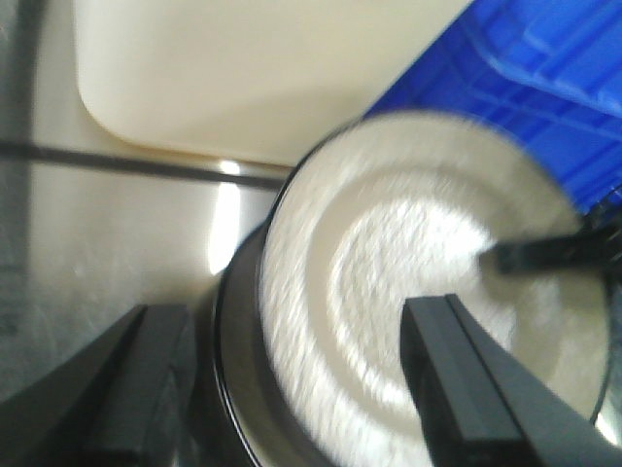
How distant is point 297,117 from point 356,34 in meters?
0.084

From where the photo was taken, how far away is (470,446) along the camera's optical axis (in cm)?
7.5

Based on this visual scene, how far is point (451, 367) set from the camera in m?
0.090

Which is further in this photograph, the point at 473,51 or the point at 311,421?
the point at 473,51

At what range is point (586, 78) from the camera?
417mm

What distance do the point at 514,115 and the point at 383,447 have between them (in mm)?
327

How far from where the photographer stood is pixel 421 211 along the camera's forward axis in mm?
303

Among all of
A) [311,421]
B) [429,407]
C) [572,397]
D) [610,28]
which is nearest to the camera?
[429,407]

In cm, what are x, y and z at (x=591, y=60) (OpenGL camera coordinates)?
(24.0, 12.7, -39.9)

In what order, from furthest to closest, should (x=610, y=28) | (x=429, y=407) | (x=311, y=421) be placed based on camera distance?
1. (x=610, y=28)
2. (x=311, y=421)
3. (x=429, y=407)

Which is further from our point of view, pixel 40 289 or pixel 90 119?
pixel 90 119

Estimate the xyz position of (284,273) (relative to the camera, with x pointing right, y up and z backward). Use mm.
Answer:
(-8, -31, -249)

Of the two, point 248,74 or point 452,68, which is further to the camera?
point 452,68

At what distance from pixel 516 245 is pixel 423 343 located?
232 millimetres

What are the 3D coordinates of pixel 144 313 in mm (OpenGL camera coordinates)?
(-35, -22, -108)

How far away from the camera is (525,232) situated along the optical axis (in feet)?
1.020

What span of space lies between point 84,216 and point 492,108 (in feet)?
1.131

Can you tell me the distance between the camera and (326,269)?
0.266m

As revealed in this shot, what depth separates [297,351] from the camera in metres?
0.239

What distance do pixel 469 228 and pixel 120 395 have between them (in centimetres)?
26.6

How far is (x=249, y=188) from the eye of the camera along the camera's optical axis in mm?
418

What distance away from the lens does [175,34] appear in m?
0.282
